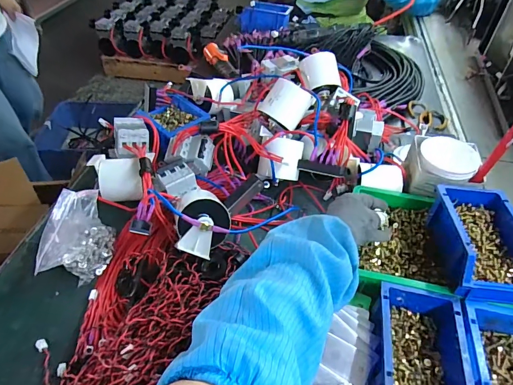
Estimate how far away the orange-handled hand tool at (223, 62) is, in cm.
102.3
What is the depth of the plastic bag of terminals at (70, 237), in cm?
52.2
